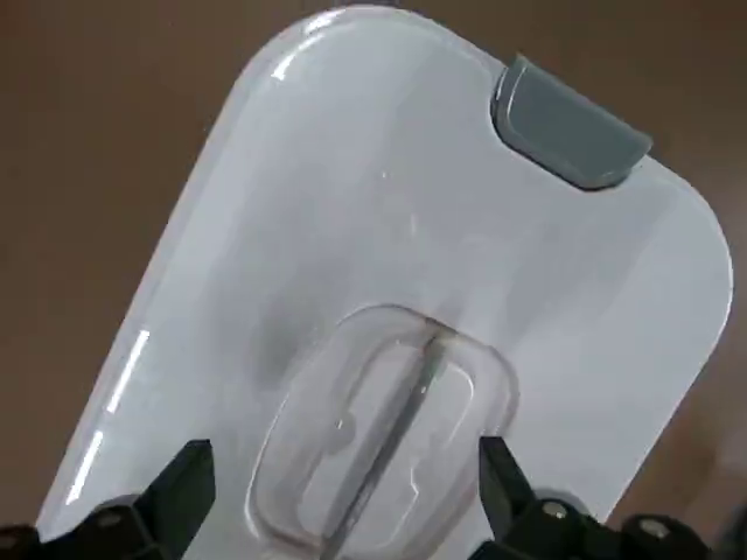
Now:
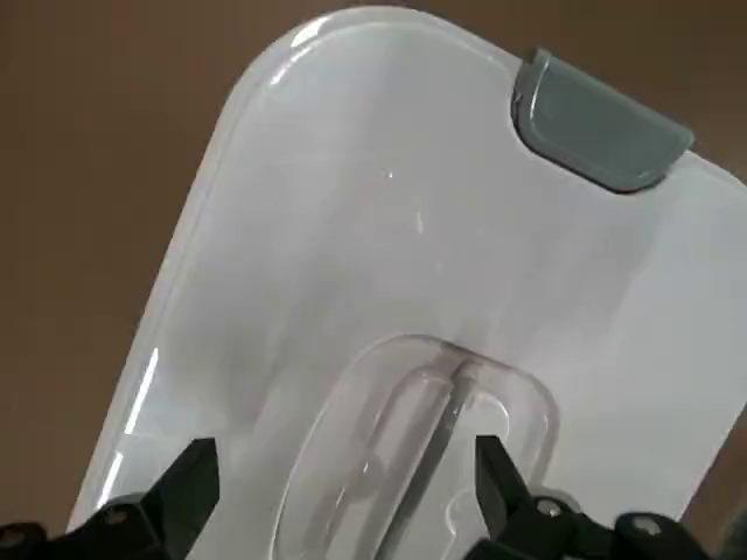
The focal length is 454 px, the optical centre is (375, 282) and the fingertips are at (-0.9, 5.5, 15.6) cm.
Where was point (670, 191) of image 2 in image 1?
[630, 193]
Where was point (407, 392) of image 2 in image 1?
[382, 357]
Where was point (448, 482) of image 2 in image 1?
[415, 444]
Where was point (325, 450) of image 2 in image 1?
[303, 407]
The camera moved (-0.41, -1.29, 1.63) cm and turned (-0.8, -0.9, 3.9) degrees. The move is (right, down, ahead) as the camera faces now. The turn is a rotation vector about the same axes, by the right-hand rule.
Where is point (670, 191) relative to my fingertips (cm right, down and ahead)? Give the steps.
In image 1: (630, 193)
Lens distortion: small
Without the rotation = (630, 193) rotated by (0.8, 0.9, -3.9) degrees = (633, 168)
Parallax in x = 633 - 670 = -37 px
Pixels from centre = 633 - 375 = 258 px
Depth = (focal length * move right - pixels from centre * move ahead) / parallax = (454 * (-0.41) - 258 * 1.63) / (-37) = (-186.14 - 420.54) / (-37) = -606.68 / (-37) = 16.4 cm
Right of the camera = (x - centre x) * depth / focal length = (670 - 375) * 16.4 / 454 = 10.7 cm
Down from the camera = (y - centre y) * depth / focal length = (191 - 282) * 16.4 / 454 = -3.3 cm
From the fingertips = (right, down, depth) - fingertips = (10.7, -3.3, 16.4) - (-0.9, 5.5, 15.6) = (11.6, -8.8, 0.8) cm
Between the fingers? no
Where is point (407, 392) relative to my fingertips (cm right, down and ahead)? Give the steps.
In image 1: (382, 357)
Lens distortion: small
Without the rotation = (382, 357) rotated by (0.8, 0.9, -3.9) degrees = (394, 350)
Parallax in y = 350 - 392 = -42 px
Pixels from centre = 350 - 282 = 68 px
Depth = (focal length * move down - pixels from centre * move ahead) / parallax = (454 * (-1.29) - 68 * 1.63) / (-42) = (-585.66 - 110.84) / (-42) = -696.5 / (-42) = 16.6 cm
Right of the camera = (x - centre x) * depth / focal length = (407 - 375) * 16.6 / 454 = 1.2 cm
Down from the camera = (y - centre y) * depth / focal length = (392 - 282) * 16.6 / 454 = 4.0 cm
From the fingertips = (right, down, depth) - fingertips = (1.2, 4.0, 16.6) - (-0.9, 5.5, 15.6) = (2.1, -1.5, 1.0) cm
Between the fingers? maybe
